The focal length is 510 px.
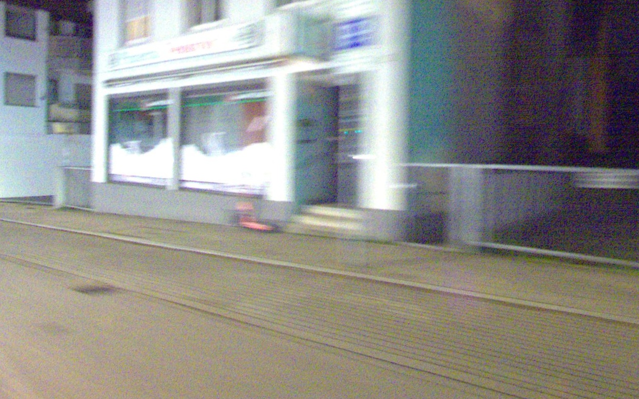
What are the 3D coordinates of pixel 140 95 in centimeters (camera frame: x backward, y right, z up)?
(-1360, -488, 277)

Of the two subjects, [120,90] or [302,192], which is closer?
[302,192]

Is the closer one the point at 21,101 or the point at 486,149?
the point at 486,149

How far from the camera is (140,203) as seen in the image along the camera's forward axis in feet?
45.1

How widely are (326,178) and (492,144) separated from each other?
4234mm

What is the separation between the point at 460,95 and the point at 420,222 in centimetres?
331

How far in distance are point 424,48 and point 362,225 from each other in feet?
11.1

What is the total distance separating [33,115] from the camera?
22.1 meters

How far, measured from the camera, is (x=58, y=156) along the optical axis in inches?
926

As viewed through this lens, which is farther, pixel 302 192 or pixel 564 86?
pixel 564 86

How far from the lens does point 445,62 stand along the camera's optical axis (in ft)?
32.8

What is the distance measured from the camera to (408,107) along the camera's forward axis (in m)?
8.93

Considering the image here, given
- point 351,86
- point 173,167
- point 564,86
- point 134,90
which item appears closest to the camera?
point 351,86

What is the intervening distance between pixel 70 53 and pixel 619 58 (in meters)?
37.9

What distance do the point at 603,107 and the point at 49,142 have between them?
111ft

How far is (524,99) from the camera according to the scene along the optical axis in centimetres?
1330

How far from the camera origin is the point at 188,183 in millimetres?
12654

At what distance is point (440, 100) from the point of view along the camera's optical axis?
991cm

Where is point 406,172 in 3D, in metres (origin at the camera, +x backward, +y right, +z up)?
(-8.83, 1.51, 0.46)

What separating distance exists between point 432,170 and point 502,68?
444 cm

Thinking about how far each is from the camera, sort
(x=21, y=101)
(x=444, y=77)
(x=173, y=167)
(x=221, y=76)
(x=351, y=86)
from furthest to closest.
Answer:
(x=21, y=101) → (x=173, y=167) → (x=221, y=76) → (x=351, y=86) → (x=444, y=77)

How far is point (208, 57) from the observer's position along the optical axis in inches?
462

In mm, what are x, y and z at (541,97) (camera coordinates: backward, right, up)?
(-14480, 6376, 2840)
